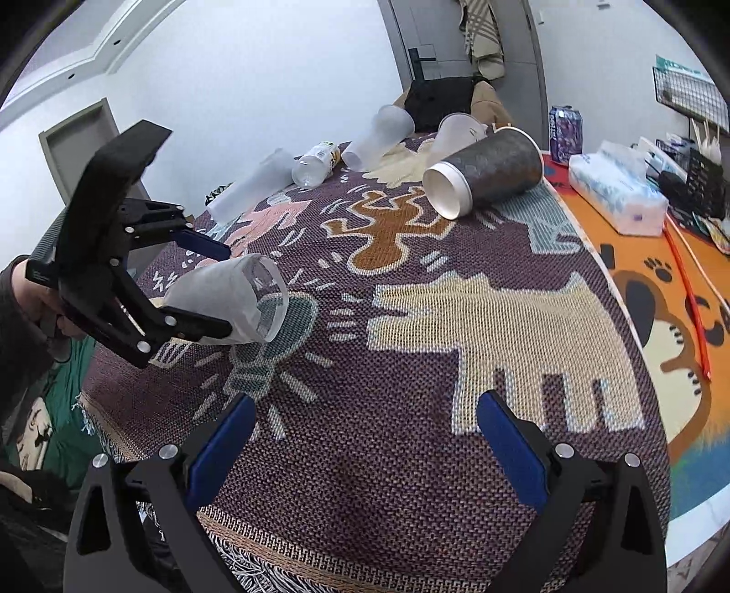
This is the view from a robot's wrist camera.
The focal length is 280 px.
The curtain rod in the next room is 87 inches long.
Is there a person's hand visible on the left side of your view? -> Yes, a hand is visible at the left edge.
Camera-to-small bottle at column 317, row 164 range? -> 17.4 inches
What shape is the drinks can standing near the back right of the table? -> A cylinder
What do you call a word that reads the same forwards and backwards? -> A palindrome
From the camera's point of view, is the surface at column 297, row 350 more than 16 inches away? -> no
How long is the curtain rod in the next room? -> The curtain rod is 87 inches long.
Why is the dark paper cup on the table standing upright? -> It isn't upright; the dark paper cup is lying on its side.
